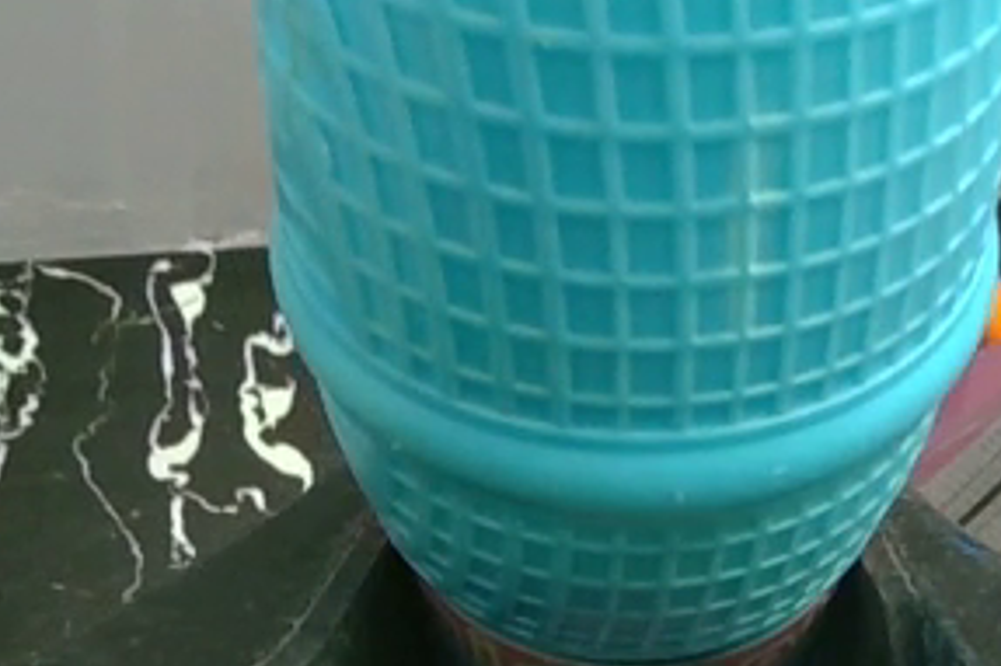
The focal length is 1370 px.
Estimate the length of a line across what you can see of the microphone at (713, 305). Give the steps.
Physical span ≈ 4.3 cm
Opposite edges: (278, 292), (985, 314)
Span in pixels = sqrt((985 - 278)^2 + (314 - 292)^2) = 707 px
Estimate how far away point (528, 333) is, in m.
0.071
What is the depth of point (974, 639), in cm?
8.2
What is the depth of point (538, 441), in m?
0.076
